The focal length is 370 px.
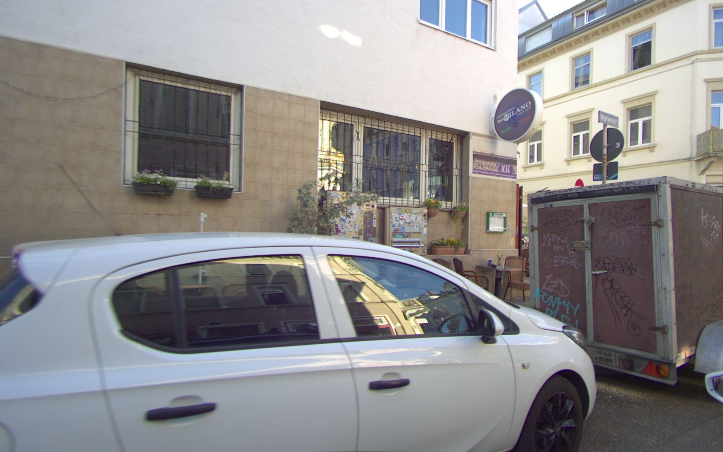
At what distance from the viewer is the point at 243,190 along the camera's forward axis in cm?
531

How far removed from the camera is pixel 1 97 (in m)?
4.00

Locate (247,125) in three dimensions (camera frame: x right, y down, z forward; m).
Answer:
(-1.69, -1.43, 5.36)

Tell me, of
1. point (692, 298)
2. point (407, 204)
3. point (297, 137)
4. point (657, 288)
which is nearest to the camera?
point (657, 288)

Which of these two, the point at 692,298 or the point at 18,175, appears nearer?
the point at 692,298

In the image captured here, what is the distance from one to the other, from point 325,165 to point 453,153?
21.1 feet

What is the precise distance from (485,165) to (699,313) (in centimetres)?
460

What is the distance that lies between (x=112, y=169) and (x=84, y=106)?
29.5 inches

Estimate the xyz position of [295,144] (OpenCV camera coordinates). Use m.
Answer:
(-1.06, -1.24, 5.69)

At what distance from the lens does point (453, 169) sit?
7.74 meters

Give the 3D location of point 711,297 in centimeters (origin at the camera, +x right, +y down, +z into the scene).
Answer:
(356, 68, 380)

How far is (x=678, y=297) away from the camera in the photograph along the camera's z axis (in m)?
3.37

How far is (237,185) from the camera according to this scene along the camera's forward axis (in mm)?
5365

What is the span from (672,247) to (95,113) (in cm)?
628

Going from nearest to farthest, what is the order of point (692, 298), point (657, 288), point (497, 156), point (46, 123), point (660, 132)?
point (657, 288)
point (692, 298)
point (46, 123)
point (497, 156)
point (660, 132)

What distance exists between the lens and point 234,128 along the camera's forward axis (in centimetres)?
538

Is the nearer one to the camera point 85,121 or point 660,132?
point 85,121

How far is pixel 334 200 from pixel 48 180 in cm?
352

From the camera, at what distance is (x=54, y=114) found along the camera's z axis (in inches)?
168

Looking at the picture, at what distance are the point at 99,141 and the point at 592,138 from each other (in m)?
7.85

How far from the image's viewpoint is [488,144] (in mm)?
7787

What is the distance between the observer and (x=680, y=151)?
55.0 ft

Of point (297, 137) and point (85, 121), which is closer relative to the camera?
point (85, 121)
